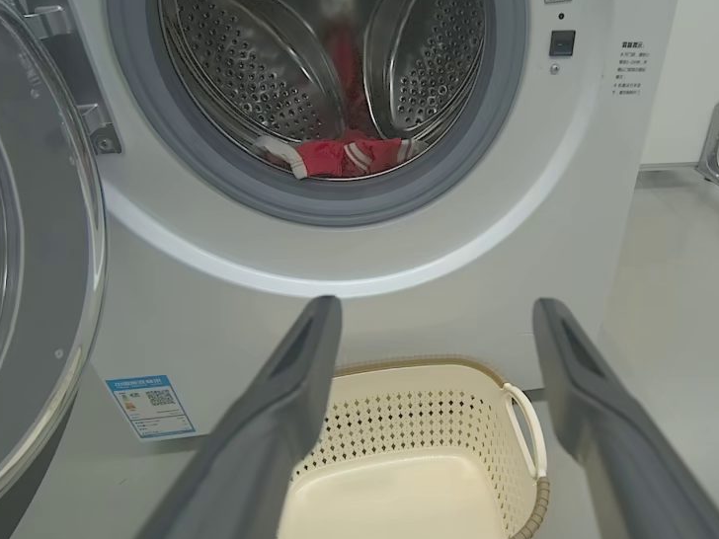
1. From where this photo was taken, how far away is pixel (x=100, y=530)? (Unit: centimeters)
54.9 centimeters.
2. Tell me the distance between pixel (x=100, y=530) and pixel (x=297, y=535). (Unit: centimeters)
21.2 centimeters.
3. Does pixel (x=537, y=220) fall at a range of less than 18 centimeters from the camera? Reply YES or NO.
NO.
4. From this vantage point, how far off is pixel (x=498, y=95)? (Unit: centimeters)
39.2 centimeters.
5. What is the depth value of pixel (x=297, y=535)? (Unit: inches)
20.0 inches.
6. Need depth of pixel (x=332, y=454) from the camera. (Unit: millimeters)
554 millimeters.
